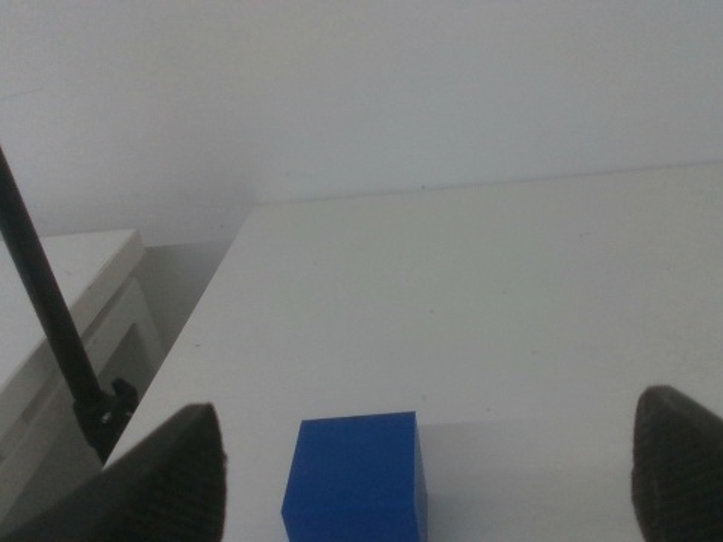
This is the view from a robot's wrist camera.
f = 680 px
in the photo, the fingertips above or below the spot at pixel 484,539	Above.
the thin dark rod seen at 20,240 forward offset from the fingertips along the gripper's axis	31.6cm.
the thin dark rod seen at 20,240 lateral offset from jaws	Left by 25.2cm.
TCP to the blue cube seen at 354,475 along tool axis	12.4cm.
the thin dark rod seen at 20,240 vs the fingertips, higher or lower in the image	Higher.
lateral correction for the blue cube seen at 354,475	Left.
